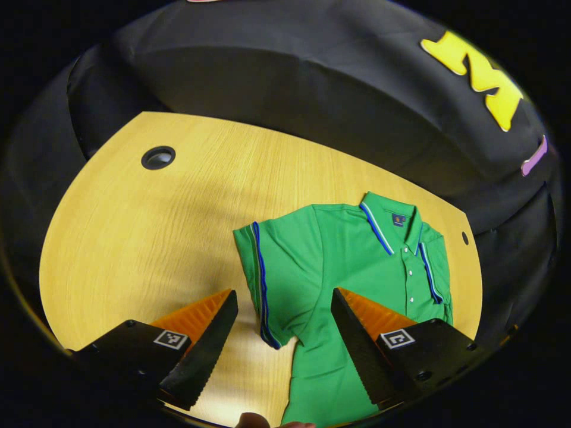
Taking depth into account, what's the distance between the spot at (147, 255) and the wooden table @ (147, 226) in centimetres?
3.9 centimeters
In this picture, how far from the camera is the green polo shirt @ (349, 261) in centimetres?
22.8 centimeters
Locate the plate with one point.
not found
